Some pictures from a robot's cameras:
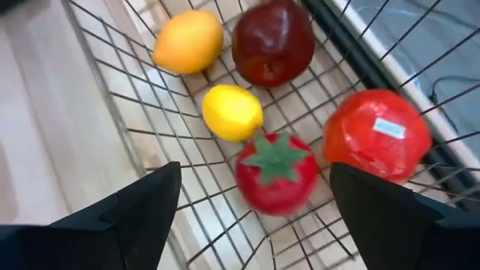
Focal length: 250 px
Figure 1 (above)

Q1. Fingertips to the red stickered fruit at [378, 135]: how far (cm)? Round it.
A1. 12

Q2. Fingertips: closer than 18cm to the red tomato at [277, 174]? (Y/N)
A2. Y.

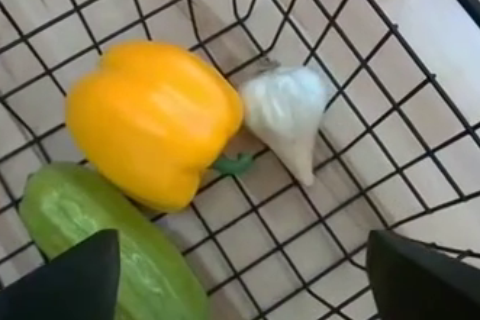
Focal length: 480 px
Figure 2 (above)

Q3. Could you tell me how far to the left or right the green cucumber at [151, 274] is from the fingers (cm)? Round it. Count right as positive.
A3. -4

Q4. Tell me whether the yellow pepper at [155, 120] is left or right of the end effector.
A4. left

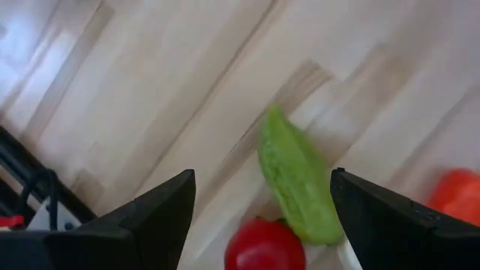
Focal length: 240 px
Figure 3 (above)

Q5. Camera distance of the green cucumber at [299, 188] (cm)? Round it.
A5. 19

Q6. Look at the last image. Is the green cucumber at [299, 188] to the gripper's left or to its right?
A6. right

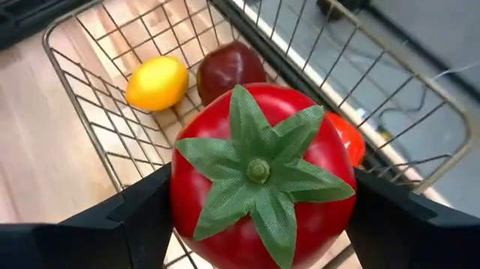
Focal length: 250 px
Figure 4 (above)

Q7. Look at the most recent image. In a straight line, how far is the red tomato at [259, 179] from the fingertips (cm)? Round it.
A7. 4

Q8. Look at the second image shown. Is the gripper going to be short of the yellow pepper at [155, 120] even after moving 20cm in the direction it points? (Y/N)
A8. N.

